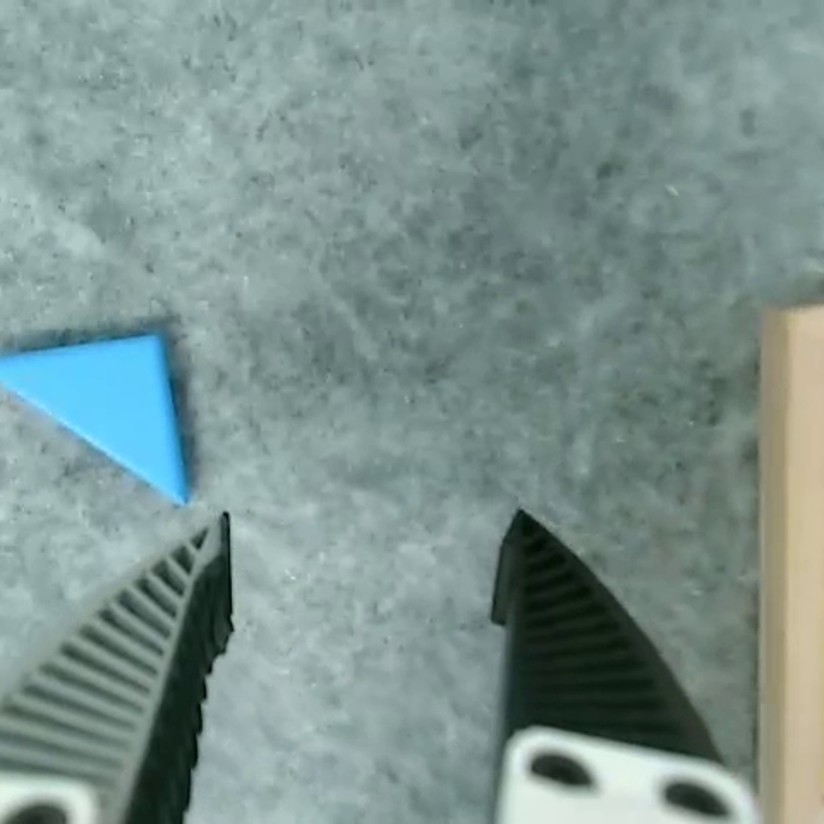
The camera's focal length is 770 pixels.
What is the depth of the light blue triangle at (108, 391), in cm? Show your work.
True size ≈ 2.2 cm
Edges: (79, 436), (144, 337)
Size in the image = √((144 − 79)² + (436 − 337)²) = 118 px
Depth = focal length × true size ÷ size in the image = 770 × 2.2 ÷ 118 = 14.4 cm
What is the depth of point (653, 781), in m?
0.072
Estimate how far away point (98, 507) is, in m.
0.154
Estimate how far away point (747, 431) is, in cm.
15.3
